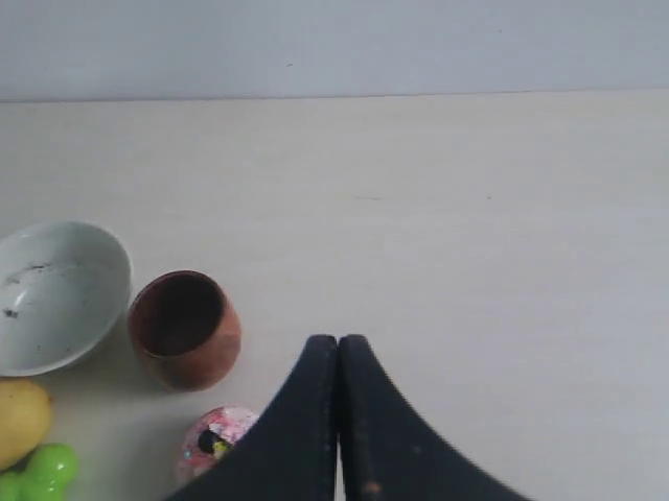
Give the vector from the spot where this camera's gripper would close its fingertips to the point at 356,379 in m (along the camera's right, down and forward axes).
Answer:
(0.003, -0.007, -0.026)

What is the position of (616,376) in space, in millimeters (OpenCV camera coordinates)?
(222, 114, 408)

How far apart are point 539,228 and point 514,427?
18.9 centimetres

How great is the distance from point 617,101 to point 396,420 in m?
0.610

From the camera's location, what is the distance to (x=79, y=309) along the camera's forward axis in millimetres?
425

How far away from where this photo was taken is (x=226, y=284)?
455mm

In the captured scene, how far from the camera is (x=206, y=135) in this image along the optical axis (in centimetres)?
55.3

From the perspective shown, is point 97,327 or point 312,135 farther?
point 312,135

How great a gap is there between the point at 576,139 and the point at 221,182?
373 millimetres

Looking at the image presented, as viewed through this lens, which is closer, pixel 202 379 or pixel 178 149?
pixel 202 379

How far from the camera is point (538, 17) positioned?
0.493 m

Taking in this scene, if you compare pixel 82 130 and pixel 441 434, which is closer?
pixel 441 434

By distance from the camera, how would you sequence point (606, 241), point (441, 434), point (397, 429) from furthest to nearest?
1. point (606, 241)
2. point (441, 434)
3. point (397, 429)

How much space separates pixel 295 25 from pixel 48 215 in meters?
0.296

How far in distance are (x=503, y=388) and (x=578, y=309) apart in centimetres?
10.1

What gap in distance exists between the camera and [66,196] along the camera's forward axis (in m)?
0.507

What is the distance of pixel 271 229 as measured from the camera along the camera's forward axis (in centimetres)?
48.7

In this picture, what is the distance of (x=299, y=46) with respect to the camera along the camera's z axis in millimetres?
510

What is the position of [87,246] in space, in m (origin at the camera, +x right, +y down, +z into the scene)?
(-0.203, 0.013, 0.428)

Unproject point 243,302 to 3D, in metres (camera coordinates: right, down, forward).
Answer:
(-0.078, 0.062, 0.445)

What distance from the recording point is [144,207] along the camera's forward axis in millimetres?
502

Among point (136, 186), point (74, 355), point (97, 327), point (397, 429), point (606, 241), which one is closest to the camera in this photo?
point (397, 429)

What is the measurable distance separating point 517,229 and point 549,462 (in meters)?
0.203

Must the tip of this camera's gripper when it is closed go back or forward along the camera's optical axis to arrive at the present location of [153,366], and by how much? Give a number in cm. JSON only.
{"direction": "forward", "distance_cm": 22.6}

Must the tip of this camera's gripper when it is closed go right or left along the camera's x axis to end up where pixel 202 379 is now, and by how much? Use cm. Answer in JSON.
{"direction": "left", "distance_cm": 9.4}

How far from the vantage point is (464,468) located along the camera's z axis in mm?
68

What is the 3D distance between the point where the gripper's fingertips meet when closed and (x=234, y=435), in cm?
25.3
